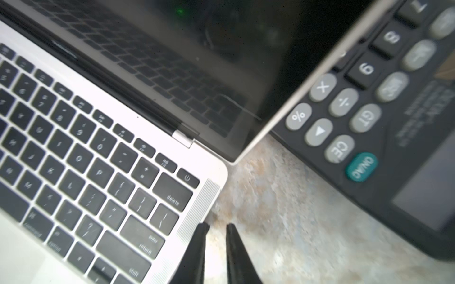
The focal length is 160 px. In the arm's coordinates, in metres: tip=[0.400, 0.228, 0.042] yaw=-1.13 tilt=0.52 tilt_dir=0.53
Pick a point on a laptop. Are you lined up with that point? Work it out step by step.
Laptop: pixel (204, 196)
Where the gripper would land: (220, 214)
Error right in the image ≈ -0.012 m
Error up in the image ≈ 0.014 m
Image right, in the arm's axes = (cos(yaw), sin(yaw)) = (cos(-1.13), sin(-1.13)) = (0.427, -0.904)
Image up, in the arm's axes = (-sin(yaw), cos(yaw)) = (0.904, 0.427)
Move = error right × image right + error up × image up = -0.012 × (0.427, -0.904) + 0.014 × (0.904, 0.427) = (0.008, 0.017) m
New position = tip + move = (0.400, 0.228) + (0.008, 0.017) = (0.408, 0.245) m
Distance to move = √(0.008² + 0.017²) = 0.019 m
Lined up (within 0.02 m)? 0.019 < 0.02, so yes
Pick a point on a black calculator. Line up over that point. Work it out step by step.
Black calculator: pixel (394, 123)
Where the gripper would land: (220, 214)
Error right in the image ≈ 0.098 m
Error up in the image ≈ 0.061 m
Image right, in the arm's axes = (cos(yaw), sin(yaw)) = (cos(-1.13), sin(-1.13)) = (0.427, -0.904)
Image up, in the arm's axes = (-sin(yaw), cos(yaw)) = (0.904, 0.427)
Move = error right × image right + error up × image up = 0.098 × (0.427, -0.904) + 0.061 × (0.904, 0.427) = (0.097, -0.063) m
New position = tip + move = (0.400, 0.228) + (0.097, -0.063) = (0.497, 0.165) m
Distance to move = √(0.097² + (-0.063)²) = 0.116 m
Lined up before the move (within 0.02 m)? 0.116 ≥ 0.02, so no
